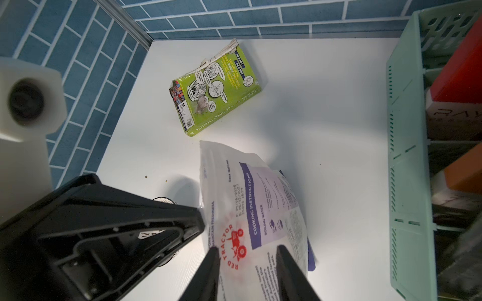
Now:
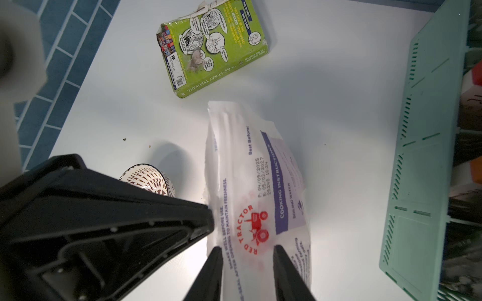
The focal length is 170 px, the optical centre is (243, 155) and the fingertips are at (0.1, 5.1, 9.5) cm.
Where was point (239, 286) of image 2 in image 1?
[225, 299]
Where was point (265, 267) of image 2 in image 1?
[244, 281]
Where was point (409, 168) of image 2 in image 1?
[400, 180]
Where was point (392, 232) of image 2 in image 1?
[396, 245]
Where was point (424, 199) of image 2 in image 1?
[414, 209]
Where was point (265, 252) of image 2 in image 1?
[244, 267]
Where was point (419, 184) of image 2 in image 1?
[408, 194]
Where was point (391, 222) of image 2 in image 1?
[394, 235]
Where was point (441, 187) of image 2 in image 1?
[424, 196]
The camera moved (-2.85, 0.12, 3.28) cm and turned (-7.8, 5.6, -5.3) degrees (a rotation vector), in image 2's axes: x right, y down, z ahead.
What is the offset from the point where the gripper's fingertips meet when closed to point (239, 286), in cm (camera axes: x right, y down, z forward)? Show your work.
Match in image 1: (225, 299)
Lens distortion: small
With the camera's turn undone = (225, 299) rotated by (7.8, -5.6, 5.3) degrees = (199, 263)
Parallax in x = 199 − 239 = -40 px
Pixels from centre = 199 − 243 = -44 px
Depth = (focal length × move right − pixels from centre × move ahead) ÷ parallax = (170 × (-2.85) − (-44) × 3.28) ÷ (-40) = (-484.5 − (-144.32)) ÷ (-40) = -340.18 ÷ (-40) = 8.5 cm
Right of the camera ≈ -0.2 cm
Down from the camera ≈ 6.1 cm
From the fingertips = (right, down, depth) − fingertips = (-0.2, 6.1, 8.5) − (0.1, 5.1, 9.5) = (-0.3, 1.0, -1.0) cm
Would closing now pinch that exact spot? yes
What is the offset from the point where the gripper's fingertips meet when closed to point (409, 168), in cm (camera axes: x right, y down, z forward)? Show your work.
Match in image 1: (400, 180)
Lens distortion: small
With the camera's turn undone = (400, 180) rotated by (7.8, -5.6, 5.3) degrees = (368, 168)
Parallax in x = 368 − 409 = -41 px
Pixels from centre = 368 − 243 = 125 px
Depth = (focal length × move right − pixels from centre × move ahead) ÷ parallax = (170 × (-2.85) − 125 × 3.28) ÷ (-41) = (-484.5 − 410) ÷ (-41) = -894.5 ÷ (-41) = 21.8 cm
Right of the camera ≈ 21.5 cm
Down from the camera ≈ 1.5 cm
From the fingertips = (right, down, depth) − fingertips = (21.5, 1.5, 21.8) − (0.1, 5.1, 9.5) = (21.4, -3.6, 12.3) cm
Would closing now pinch that exact spot? no
